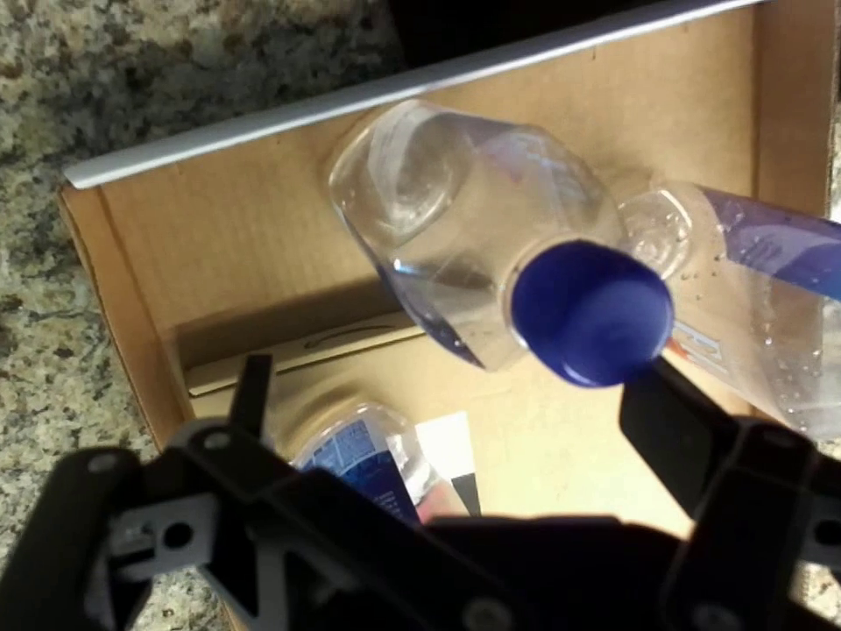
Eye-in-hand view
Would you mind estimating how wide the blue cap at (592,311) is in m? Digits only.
0.032
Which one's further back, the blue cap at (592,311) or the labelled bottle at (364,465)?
labelled bottle
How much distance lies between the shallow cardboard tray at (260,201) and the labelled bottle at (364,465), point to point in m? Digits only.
0.127
